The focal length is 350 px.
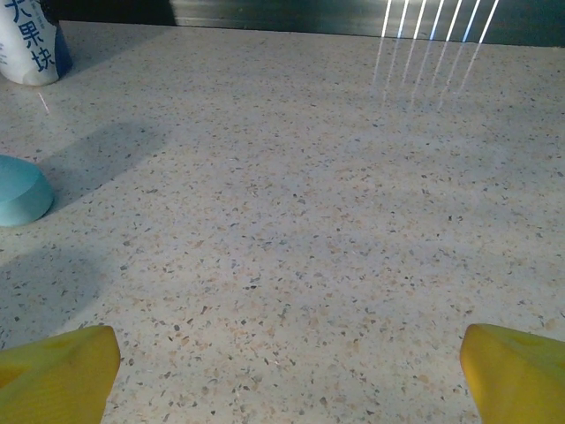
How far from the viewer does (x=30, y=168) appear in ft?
0.699

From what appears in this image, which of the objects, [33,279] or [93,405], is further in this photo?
[33,279]

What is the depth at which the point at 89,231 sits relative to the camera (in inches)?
8.29

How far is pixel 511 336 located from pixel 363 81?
30.1cm

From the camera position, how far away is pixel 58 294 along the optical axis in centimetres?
18.3

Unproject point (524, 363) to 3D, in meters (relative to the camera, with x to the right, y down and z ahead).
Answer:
(0.049, 0.030, 0.070)

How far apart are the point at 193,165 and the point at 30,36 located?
0.202 m

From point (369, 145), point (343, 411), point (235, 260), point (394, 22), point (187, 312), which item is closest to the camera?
point (343, 411)

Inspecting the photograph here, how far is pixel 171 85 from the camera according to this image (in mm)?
330

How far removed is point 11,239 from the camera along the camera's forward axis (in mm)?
207

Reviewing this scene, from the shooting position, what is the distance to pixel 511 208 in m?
0.224

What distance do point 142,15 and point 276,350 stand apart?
45.2cm

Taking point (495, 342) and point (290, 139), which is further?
point (290, 139)

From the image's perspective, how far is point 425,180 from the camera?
0.241 m

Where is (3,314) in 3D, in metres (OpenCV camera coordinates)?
(-0.143, 0.051, 0.175)

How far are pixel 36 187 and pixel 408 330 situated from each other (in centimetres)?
22.6

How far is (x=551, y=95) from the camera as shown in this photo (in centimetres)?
31.8
